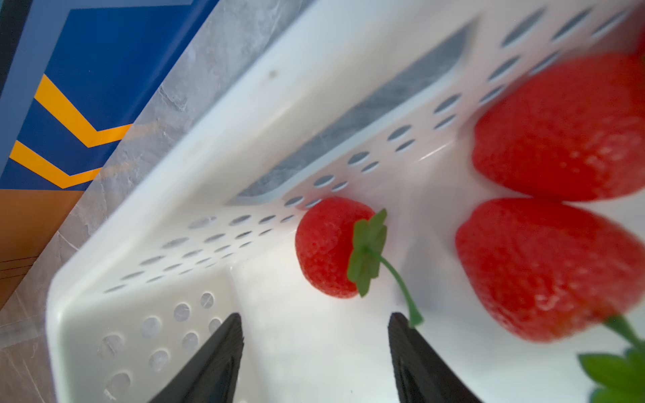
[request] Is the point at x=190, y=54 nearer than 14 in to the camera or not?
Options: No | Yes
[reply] Yes
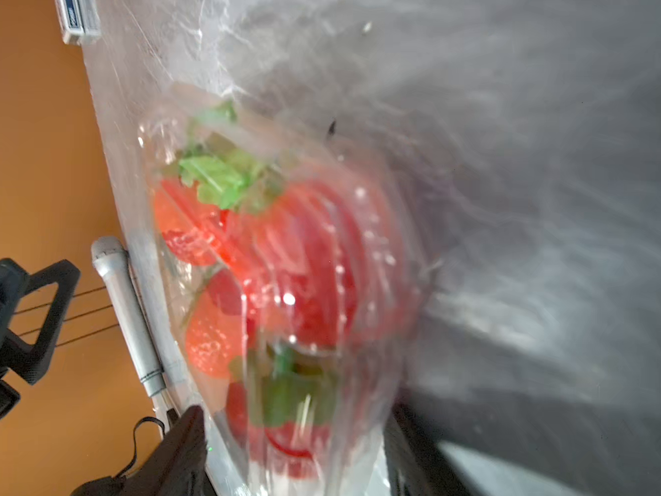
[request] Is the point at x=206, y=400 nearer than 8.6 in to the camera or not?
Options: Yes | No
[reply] Yes
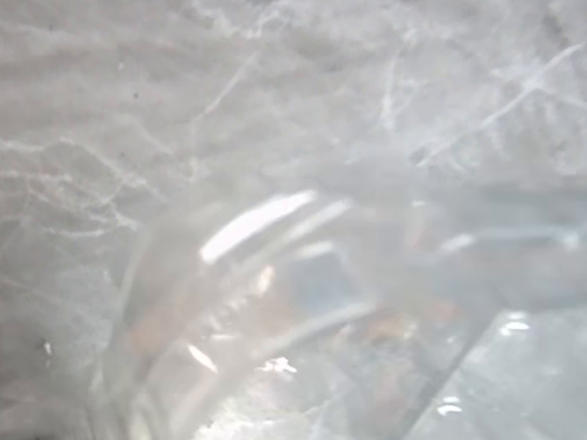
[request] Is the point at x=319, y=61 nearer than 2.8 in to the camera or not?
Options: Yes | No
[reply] No
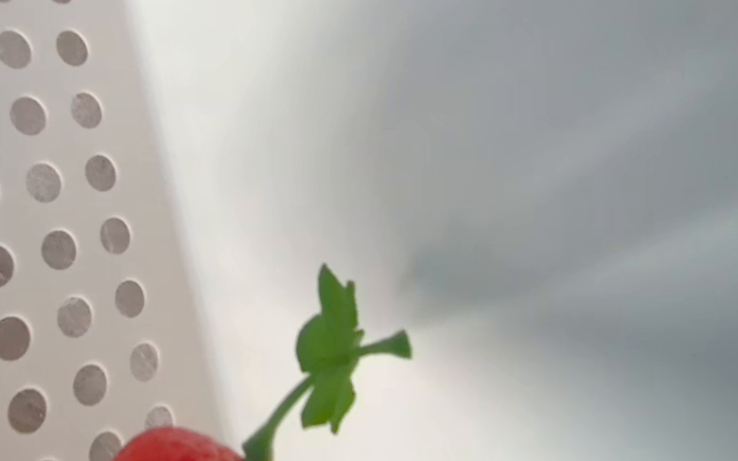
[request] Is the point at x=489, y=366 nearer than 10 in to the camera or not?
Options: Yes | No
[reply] Yes
